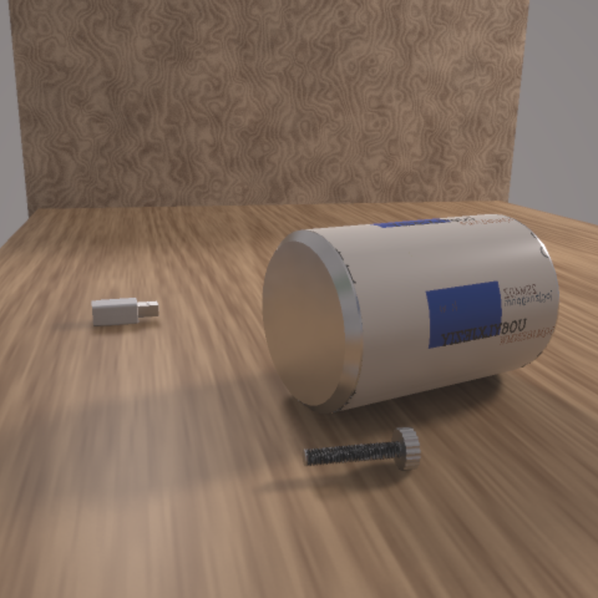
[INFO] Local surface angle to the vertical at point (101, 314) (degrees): 2°
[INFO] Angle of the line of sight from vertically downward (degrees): 74°
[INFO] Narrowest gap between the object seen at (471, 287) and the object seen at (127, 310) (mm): 106 mm
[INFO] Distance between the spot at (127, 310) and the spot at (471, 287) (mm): 199 mm
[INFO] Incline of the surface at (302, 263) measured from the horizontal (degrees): 90°
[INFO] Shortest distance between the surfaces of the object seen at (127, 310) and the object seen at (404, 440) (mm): 183 mm
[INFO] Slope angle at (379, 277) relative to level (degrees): 49°
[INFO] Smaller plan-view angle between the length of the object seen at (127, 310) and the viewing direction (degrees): 72°
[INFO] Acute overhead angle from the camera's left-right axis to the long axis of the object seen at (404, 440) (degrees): 13°
